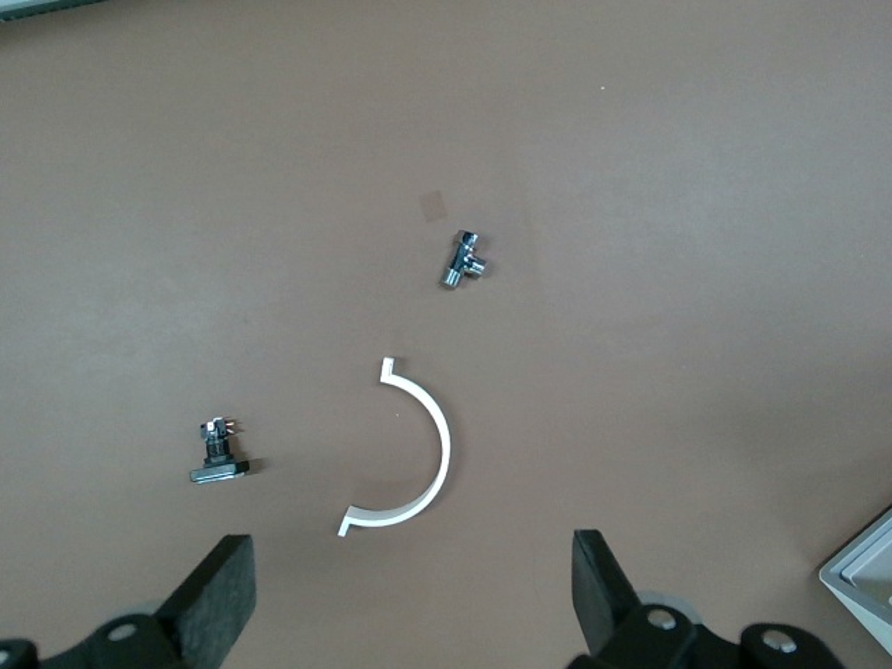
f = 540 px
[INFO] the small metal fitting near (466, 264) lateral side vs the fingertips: right
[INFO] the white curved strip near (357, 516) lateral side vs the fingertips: left
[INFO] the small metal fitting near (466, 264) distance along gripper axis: 39.2 centimetres
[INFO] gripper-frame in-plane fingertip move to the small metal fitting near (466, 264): right by 2.6 centimetres and up by 10.5 centimetres
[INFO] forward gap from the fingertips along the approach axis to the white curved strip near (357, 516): 38.4 centimetres
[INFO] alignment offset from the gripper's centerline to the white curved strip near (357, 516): left by 8.7 centimetres and down by 15.5 centimetres
